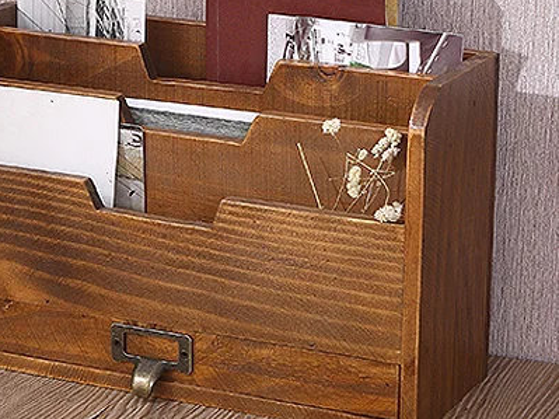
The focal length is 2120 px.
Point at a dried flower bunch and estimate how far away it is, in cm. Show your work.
Position in the image: (364, 175)
Opposite edges: (336, 118), (383, 222)
Apparent span = sqrt((383 - 336)**2 + (222 - 118)**2) = 114 px
Actual span ~ 6.8 cm
Distance = focal length * actual span / apparent span = 2120 * 6.8 / 114 = 126.5 cm
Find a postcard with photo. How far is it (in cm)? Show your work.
Position in the image: (360, 45)
Opposite edges: (268, 37), (461, 53)
Apparent span = sqrt((461 - 268)**2 + (53 - 37)**2) = 194 px
Actual span ~ 12.0 cm
Distance = focal length * actual span / apparent span = 2120 * 12.0 / 194 = 131.1 cm
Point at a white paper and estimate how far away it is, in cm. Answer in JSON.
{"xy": [38, 131], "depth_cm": 137.4}
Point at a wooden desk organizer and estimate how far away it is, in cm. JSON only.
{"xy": [215, 236], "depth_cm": 130.4}
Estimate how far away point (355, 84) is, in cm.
131.3
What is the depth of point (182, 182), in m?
1.334
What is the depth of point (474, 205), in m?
1.334
